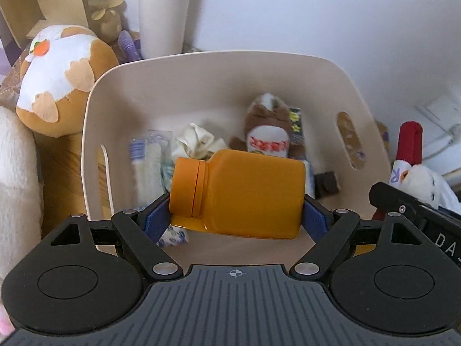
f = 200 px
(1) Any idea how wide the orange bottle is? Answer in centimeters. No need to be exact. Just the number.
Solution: 5
